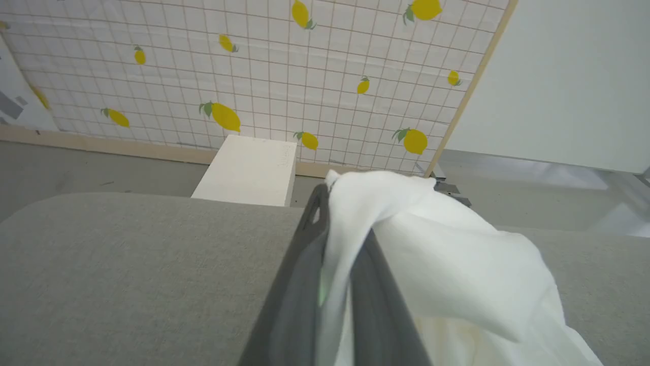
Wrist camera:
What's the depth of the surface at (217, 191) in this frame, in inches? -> around 24.6 inches
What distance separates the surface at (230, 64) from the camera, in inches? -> around 25.8 inches
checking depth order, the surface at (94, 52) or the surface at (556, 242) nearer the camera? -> the surface at (556, 242)
